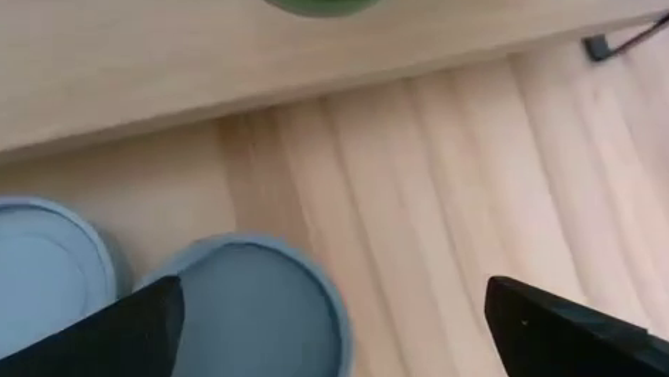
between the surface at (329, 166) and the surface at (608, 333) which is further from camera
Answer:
The surface at (329, 166).
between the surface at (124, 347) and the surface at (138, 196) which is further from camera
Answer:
The surface at (138, 196).
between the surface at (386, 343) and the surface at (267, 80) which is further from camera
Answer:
The surface at (386, 343).
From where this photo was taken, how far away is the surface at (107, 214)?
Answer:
17.1 cm.
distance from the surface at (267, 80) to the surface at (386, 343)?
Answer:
11.4 cm.
